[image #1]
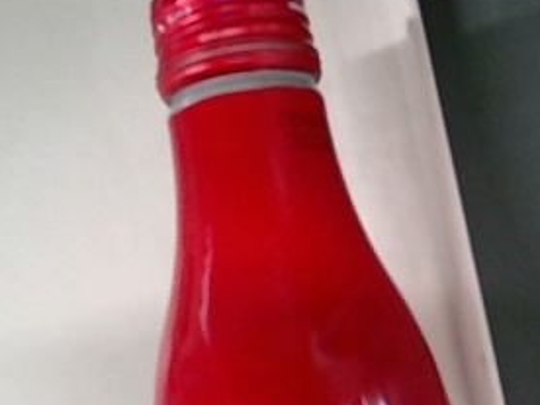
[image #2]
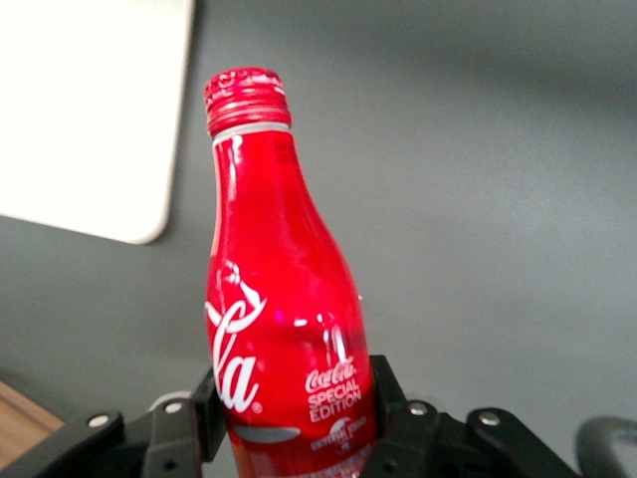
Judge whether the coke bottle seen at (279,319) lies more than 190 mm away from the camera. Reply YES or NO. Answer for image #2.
NO
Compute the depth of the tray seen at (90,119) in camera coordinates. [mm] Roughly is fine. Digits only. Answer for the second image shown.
381
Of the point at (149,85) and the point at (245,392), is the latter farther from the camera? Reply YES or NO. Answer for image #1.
NO
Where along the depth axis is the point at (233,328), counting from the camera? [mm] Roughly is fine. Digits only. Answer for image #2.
116
